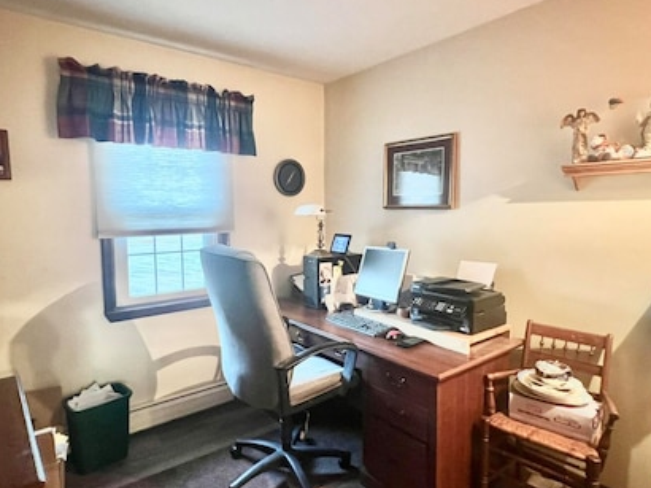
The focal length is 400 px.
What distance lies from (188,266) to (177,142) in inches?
31.7

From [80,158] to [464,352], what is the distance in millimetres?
2207

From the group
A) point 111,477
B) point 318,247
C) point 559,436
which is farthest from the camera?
point 318,247

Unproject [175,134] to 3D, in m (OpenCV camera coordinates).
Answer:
(-0.90, -0.65, 2.37)

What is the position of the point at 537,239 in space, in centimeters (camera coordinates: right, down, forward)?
(106, -2, 206)

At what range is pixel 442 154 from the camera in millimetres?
2421

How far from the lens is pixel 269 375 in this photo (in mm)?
1748

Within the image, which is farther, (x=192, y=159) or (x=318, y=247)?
(x=318, y=247)

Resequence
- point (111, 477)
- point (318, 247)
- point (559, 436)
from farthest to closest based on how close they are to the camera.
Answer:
1. point (318, 247)
2. point (111, 477)
3. point (559, 436)

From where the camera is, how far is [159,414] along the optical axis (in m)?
2.52

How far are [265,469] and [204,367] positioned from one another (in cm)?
92

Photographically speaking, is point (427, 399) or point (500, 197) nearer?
point (427, 399)

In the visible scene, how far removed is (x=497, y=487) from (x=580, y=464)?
38 cm

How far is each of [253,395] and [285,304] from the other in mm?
988

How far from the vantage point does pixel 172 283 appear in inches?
102

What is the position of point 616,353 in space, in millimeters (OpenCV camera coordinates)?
(1295, 489, 1835)

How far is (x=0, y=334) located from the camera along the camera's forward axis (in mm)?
1979

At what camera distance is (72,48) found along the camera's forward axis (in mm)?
2090

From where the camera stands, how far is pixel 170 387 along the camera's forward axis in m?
2.55

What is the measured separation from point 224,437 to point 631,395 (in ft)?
6.92

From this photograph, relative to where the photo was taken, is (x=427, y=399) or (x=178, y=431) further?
(x=178, y=431)

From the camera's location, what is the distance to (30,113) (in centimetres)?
200

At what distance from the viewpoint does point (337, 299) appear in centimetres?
258
